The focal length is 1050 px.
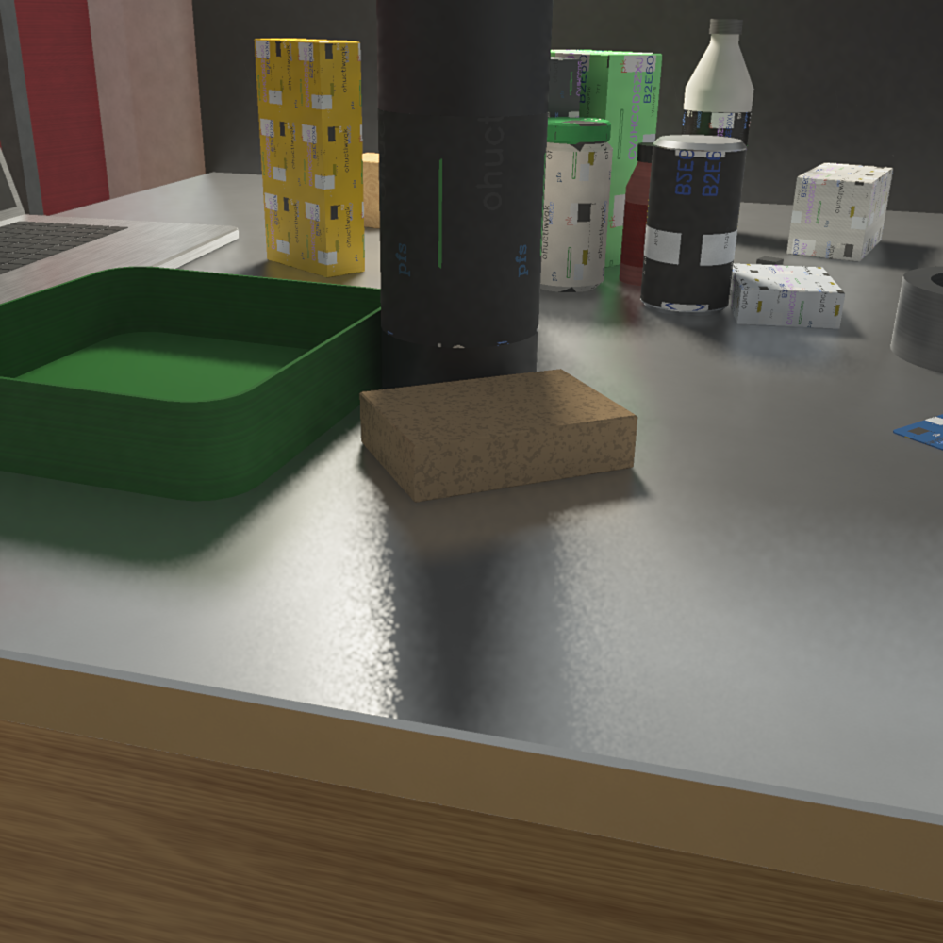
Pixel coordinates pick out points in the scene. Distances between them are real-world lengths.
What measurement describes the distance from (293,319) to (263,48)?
0.311 metres

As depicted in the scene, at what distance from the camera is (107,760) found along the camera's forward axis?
142.0cm

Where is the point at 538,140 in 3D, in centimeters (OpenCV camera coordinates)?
(3.4, -16.7, 53.1)

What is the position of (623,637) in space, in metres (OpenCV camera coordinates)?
(0.053, 0.058, 0.368)

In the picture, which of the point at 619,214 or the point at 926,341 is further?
the point at 619,214

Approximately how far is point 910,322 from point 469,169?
12.92 inches

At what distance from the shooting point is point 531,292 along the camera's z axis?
56.0 centimetres

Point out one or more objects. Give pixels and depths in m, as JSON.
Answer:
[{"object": "box", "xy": [785, 296], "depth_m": 0.743}]

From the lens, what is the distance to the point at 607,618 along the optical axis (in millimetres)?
380

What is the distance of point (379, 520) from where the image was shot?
45.1 centimetres

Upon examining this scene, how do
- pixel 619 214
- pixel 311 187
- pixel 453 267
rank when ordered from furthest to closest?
pixel 619 214
pixel 311 187
pixel 453 267

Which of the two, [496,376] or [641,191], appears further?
[641,191]

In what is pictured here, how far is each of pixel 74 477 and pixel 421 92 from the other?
243 millimetres

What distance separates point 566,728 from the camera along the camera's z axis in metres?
0.321

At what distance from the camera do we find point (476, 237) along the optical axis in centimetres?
52.8

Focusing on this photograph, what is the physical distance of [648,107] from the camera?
0.893 m

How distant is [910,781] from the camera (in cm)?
30.1

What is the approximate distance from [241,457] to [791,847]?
0.279m
